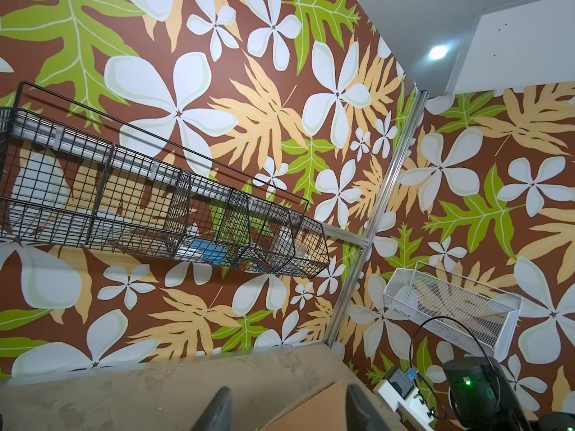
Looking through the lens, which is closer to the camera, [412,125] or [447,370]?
[447,370]

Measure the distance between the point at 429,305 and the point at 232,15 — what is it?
823mm

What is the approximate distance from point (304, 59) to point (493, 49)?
0.632 meters

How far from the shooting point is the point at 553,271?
51.8 centimetres

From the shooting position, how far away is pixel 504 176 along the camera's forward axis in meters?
0.620

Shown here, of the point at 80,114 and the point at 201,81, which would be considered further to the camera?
the point at 201,81

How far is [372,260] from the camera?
2.861 feet

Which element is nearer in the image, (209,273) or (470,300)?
(209,273)

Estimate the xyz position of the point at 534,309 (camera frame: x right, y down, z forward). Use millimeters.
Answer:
(558, 197, 529)

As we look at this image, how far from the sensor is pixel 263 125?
1.777 feet

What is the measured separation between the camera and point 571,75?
0.566m

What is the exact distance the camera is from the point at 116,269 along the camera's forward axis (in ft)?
1.528

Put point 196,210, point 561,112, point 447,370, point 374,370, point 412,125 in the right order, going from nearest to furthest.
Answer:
point 447,370
point 196,210
point 561,112
point 374,370
point 412,125

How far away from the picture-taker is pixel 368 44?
2.134 ft

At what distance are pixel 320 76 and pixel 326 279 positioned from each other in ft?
1.917

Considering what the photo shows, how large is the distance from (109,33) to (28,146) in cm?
19.5

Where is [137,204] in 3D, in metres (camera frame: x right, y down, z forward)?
(-0.273, -0.019, 0.449)

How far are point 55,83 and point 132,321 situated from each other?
0.412 metres

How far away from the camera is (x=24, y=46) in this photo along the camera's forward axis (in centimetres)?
32.9

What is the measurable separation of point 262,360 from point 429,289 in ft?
1.680

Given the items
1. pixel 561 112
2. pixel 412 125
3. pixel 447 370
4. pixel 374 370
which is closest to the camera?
pixel 447 370

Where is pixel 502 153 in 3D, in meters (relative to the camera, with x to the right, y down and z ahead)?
(0.582, -0.158, 0.632)

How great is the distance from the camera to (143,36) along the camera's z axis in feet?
1.276
